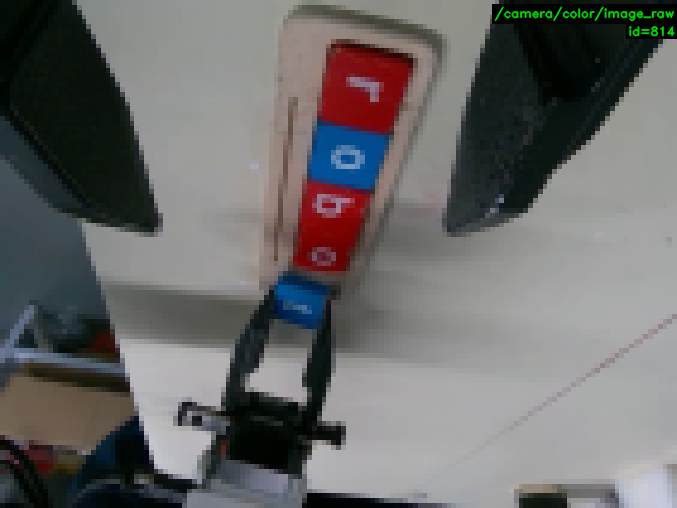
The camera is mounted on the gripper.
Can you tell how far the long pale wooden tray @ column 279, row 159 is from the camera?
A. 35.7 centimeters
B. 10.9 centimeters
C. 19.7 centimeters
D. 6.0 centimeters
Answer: C.
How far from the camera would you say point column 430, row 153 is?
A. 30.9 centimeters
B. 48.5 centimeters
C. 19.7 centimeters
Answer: C.
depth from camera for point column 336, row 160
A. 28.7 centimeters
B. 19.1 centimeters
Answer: B.
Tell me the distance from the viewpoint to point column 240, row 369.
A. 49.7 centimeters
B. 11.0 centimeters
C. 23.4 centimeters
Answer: C.
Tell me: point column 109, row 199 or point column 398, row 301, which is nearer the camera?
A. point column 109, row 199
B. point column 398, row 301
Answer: A.
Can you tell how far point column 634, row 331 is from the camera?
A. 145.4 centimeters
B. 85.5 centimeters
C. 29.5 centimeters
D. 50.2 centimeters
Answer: C.
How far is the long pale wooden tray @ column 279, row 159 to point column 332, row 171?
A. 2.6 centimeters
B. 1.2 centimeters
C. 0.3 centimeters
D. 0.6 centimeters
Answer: A.
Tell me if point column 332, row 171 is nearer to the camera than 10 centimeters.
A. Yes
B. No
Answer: B.
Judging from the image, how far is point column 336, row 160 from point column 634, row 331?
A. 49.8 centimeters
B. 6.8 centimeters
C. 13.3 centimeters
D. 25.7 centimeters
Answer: D.
